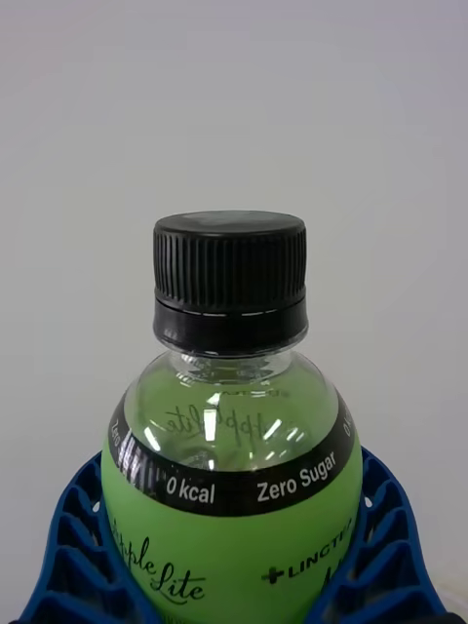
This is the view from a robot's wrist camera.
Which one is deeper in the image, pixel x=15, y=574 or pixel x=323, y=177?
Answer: Pixel x=15, y=574
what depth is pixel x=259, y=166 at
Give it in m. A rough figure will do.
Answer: 0.27 m
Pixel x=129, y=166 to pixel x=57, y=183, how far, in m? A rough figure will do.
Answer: 0.06 m
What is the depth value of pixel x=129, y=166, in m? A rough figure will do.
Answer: 0.28 m
